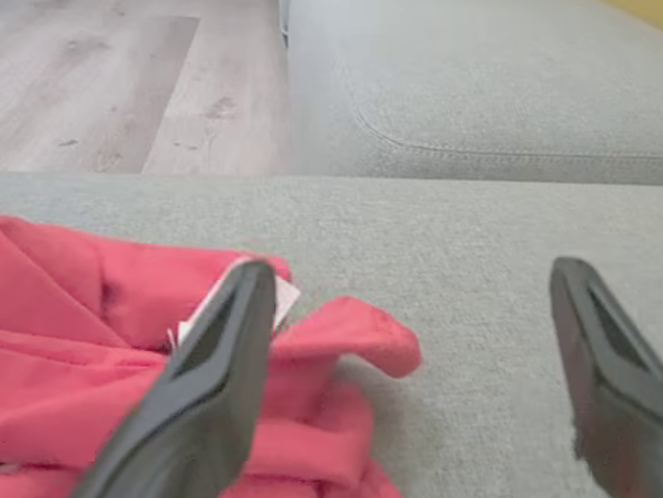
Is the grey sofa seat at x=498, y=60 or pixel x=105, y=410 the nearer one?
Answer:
Pixel x=105, y=410, it seems.
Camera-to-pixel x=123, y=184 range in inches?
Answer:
It's about 15.2 inches away.
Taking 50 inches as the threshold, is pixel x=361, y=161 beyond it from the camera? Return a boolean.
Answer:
False
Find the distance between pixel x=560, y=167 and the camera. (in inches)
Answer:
Approximately 22.8 inches.
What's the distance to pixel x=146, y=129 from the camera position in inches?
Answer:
The depth is 56.4 inches.
